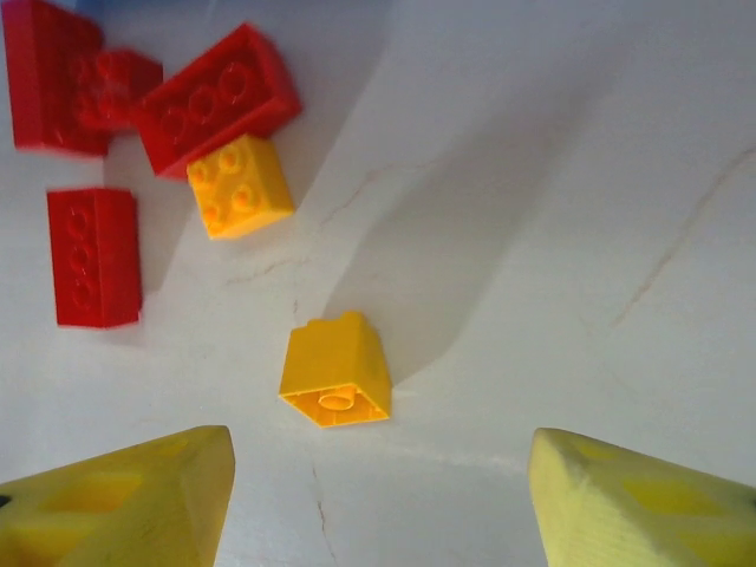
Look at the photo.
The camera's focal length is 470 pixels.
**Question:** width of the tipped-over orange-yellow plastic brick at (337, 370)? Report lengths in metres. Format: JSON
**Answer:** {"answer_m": 0.040}

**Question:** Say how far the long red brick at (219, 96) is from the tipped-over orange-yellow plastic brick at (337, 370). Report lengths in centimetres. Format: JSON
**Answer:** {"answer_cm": 11.3}

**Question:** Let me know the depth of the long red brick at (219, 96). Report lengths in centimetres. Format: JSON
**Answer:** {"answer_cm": 17.6}

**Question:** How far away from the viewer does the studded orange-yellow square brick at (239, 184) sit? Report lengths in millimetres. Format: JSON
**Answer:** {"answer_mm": 178}

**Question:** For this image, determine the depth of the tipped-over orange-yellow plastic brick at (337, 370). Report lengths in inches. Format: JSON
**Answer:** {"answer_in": 6.4}

